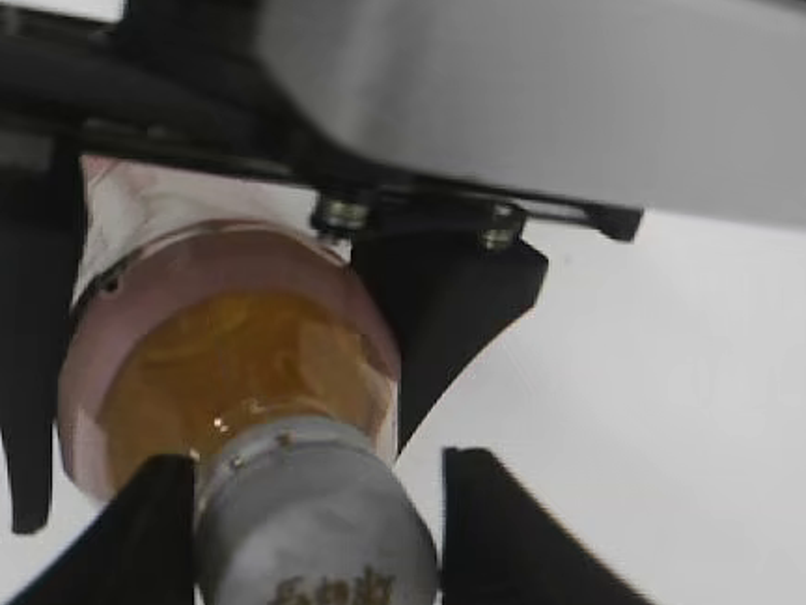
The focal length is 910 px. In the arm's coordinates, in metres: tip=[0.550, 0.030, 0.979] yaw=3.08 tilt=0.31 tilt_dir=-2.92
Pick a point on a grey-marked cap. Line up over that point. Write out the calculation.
Grey-marked cap: pixel (318, 579)
Spot straight below the gripper: (321, 522)
Offset right in the picture ≈ -0.006 m
Offset up in the picture ≈ 0.005 m, ignoring height (the point only appears below the landing spot because of the viewpoint)
Picture right, in the arm's axes = (cos(yaw), sin(yaw)) = (cos(3.08), sin(3.08)) = (-0.998, 0.062)
Picture up, in the arm's axes = (-sin(yaw), cos(yaw)) = (-0.062, -0.998)
Move = offset right × picture right + offset up × picture up = -0.006 × (-0.998, 0.062) + 0.005 × (-0.062, -0.998) = (0.006, -0.005) m
Goal = tip + move = (0.550, 0.030) + (0.006, -0.005) = (0.556, 0.025) m
Length of the move = √(0.006² + (-0.005)²) = 0.008 m
Lined up before moving (within 0.02 m)? 0.008 < 0.02, so yes
